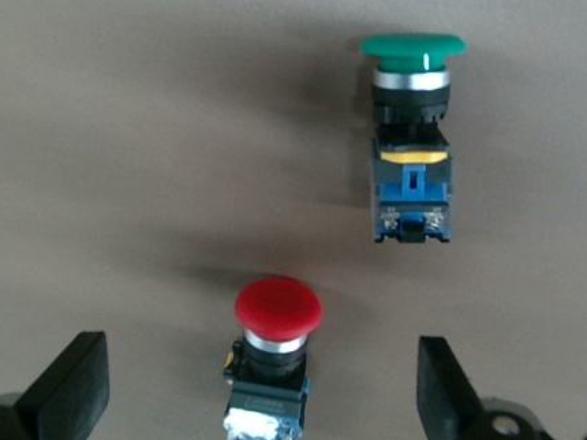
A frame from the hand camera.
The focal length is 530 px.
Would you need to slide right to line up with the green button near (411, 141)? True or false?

true

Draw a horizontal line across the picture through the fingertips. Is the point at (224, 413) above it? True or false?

false

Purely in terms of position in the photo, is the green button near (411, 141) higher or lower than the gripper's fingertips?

higher

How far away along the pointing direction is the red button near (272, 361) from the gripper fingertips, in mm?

approximately 62 millimeters

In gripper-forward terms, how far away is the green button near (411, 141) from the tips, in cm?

approximately 3.9 centimeters

